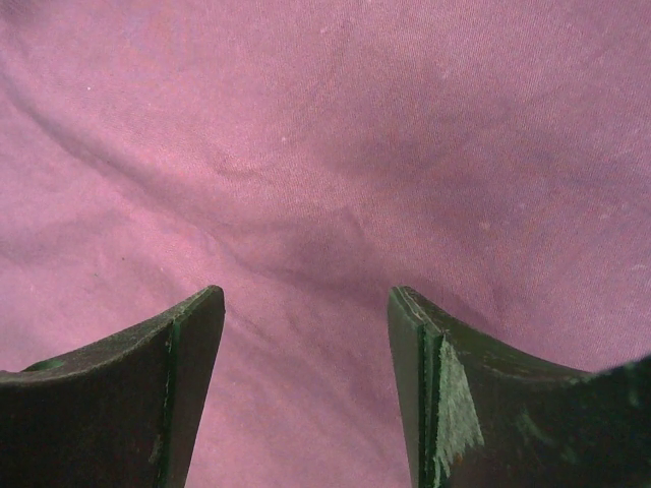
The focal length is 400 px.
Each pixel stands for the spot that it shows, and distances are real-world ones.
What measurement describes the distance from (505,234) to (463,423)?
0.109 metres

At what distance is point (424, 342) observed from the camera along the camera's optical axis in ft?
0.325

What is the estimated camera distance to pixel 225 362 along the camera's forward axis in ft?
0.732

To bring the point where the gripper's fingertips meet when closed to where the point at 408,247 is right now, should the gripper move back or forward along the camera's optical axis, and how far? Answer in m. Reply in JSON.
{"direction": "forward", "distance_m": 0.029}

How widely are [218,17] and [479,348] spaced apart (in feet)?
0.607

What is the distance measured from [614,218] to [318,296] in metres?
0.127

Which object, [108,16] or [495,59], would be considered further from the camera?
[108,16]

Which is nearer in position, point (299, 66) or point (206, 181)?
point (299, 66)

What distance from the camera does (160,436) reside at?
89 millimetres

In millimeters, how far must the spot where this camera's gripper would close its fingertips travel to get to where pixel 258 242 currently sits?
61

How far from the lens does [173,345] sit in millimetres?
96

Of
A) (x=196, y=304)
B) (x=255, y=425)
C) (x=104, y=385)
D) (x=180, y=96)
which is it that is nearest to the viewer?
(x=104, y=385)

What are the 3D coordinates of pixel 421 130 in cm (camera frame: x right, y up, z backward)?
(4.0, 4.9, -16.7)

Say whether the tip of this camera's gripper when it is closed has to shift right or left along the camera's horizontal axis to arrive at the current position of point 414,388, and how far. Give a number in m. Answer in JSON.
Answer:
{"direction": "right", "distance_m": 0.032}

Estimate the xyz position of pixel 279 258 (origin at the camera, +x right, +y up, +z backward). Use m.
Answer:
(-0.023, -0.005, -0.199)

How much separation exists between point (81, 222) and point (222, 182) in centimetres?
10.3

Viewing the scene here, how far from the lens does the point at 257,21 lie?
181mm

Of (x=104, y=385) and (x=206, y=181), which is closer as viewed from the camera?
(x=104, y=385)

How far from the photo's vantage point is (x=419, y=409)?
0.342 feet

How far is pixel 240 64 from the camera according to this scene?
18.7cm

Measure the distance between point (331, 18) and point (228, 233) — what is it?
0.363 feet

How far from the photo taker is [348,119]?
0.577 ft

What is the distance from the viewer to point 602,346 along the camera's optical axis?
16.1 cm

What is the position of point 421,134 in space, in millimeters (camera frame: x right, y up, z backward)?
(40, 47, -167)

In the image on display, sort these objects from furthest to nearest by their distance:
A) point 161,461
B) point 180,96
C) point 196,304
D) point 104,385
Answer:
1. point 180,96
2. point 196,304
3. point 161,461
4. point 104,385

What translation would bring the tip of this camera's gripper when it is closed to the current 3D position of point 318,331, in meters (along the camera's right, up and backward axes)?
(0.004, -0.025, -0.051)

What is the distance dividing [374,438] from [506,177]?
0.140 m
